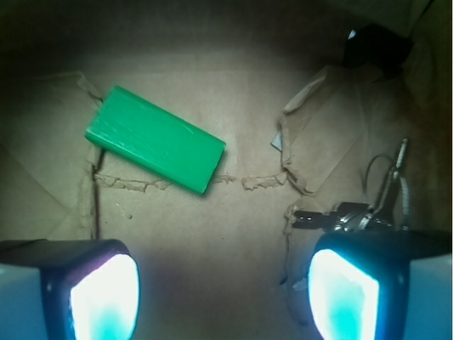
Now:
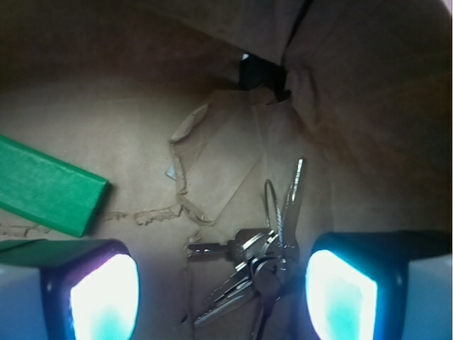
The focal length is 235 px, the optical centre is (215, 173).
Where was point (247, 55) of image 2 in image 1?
[354, 34]
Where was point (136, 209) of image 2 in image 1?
[244, 174]
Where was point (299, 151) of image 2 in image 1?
[402, 131]
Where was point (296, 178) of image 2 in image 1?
[399, 158]
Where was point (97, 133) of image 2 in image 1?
[210, 102]
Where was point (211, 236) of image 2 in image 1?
[311, 207]
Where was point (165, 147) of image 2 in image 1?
[271, 119]
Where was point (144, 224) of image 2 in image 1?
[250, 189]
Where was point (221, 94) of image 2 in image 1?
[328, 71]
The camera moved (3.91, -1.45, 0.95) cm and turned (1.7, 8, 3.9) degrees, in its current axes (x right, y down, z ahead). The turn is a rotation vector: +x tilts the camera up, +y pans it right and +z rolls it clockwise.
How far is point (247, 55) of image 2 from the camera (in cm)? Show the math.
Match in image 1: (354, 34)
Lens distortion: too large to triangulate
Depth by eye: about 13.2 cm
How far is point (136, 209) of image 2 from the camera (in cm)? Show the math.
Match in image 1: (244, 174)
Lens distortion: small
With the camera's turn undone = (244, 174) rotated by (-1.7, -8, -3.9) degrees = (211, 180)
Shift in x = 211 - 136 = 75 px
Pixels from centre = 211 - 215 = -4 px
Depth = (focal length * move right - pixels from centre * move ahead) / shift = (235 * 3.91 - (-4) * 0.95) / 75 = (918.85 - (-3.8)) / 75 = 922.65 / 75 = 12.3 cm
